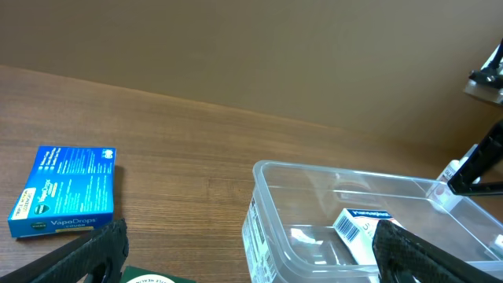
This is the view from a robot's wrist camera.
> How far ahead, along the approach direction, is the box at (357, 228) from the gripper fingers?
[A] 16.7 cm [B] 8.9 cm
A
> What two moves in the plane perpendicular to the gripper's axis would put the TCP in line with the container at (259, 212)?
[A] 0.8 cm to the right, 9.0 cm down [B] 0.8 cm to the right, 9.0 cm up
A
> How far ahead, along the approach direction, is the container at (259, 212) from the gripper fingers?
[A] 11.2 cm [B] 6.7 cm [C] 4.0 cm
A
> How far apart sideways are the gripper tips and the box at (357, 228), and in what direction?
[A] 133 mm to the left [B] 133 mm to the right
B
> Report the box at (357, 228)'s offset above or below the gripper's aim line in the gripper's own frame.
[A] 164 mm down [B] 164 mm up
A
